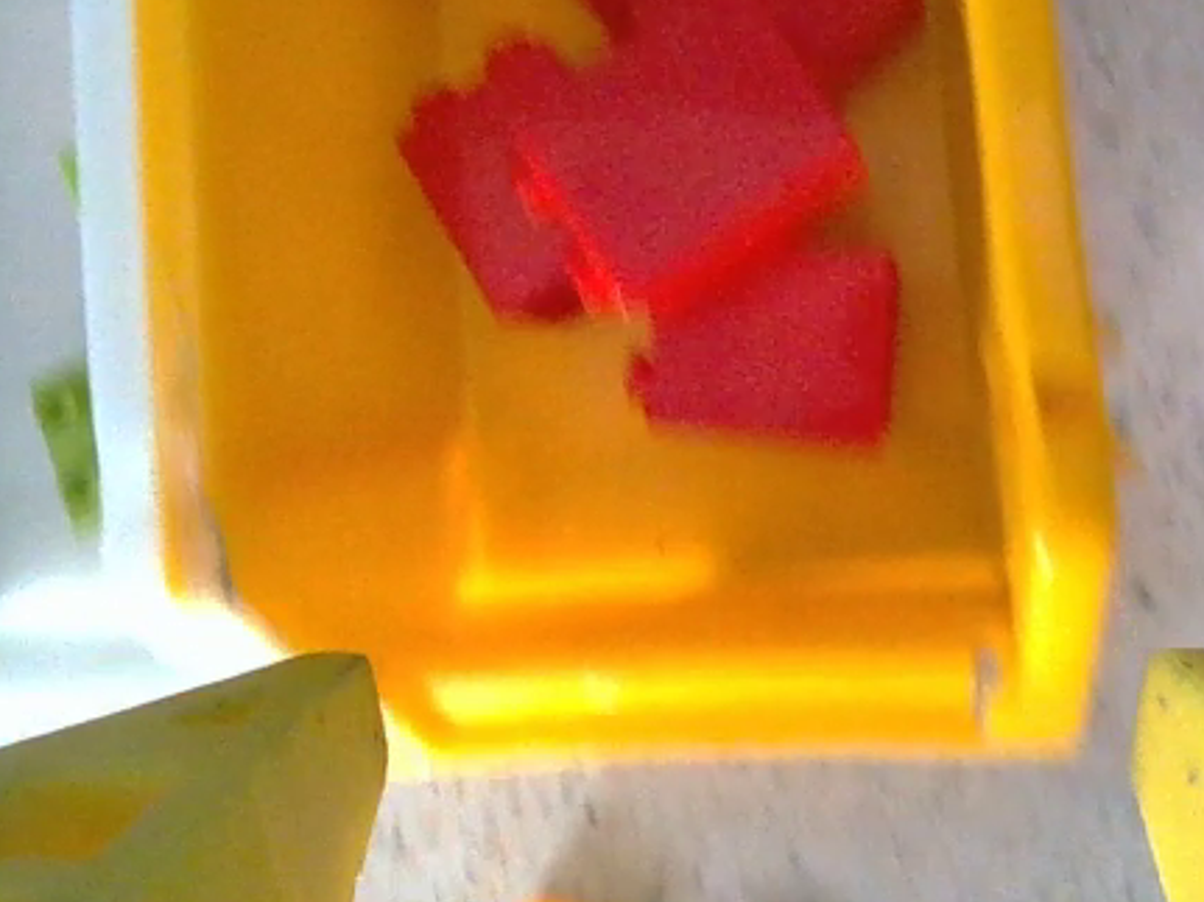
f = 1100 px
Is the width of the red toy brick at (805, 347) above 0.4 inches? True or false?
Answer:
true
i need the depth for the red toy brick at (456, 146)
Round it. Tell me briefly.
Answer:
The range from the camera to the red toy brick at (456, 146) is 7 inches.
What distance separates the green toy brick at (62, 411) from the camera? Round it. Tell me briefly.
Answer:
In this image, the depth of the green toy brick at (62, 411) is roughly 8 inches.
